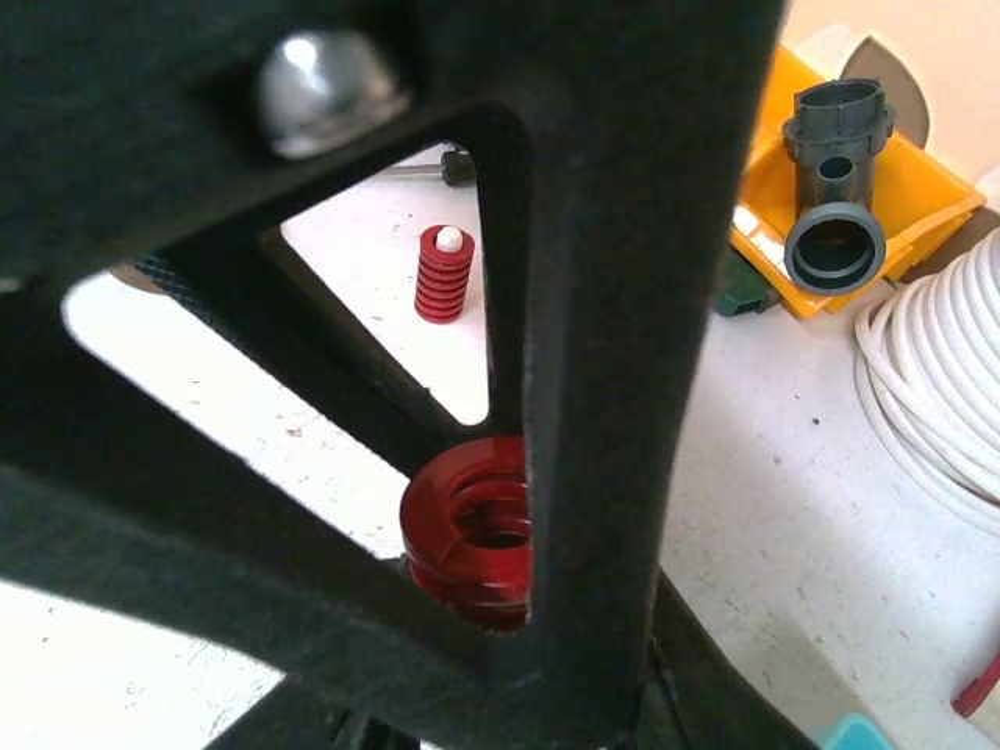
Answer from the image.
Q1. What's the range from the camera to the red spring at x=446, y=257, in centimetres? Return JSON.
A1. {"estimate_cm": 32.2}

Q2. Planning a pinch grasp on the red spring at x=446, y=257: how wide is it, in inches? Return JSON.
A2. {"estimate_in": 1.1}

